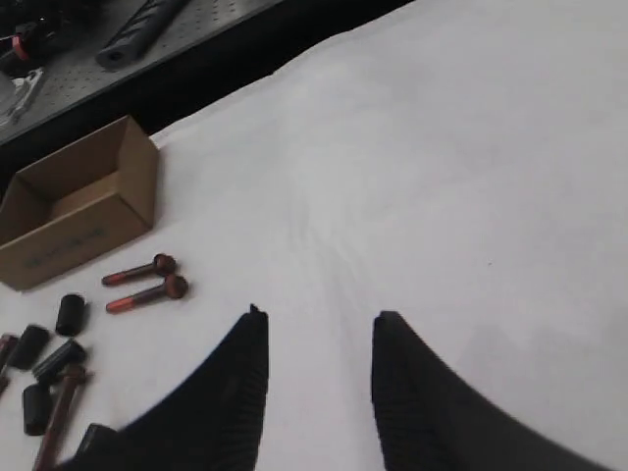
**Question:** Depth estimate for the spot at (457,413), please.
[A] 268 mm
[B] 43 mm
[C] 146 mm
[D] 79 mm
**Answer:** [D]

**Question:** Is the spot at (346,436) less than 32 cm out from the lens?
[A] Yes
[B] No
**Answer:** [A]

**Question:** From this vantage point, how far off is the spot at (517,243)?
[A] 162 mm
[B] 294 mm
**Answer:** [B]

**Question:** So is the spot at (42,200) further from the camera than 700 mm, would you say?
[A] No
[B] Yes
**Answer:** [A]

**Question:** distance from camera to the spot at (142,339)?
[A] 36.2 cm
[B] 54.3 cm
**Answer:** [A]

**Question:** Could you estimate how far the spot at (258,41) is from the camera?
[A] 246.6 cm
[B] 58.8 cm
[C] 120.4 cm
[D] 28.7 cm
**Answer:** [B]

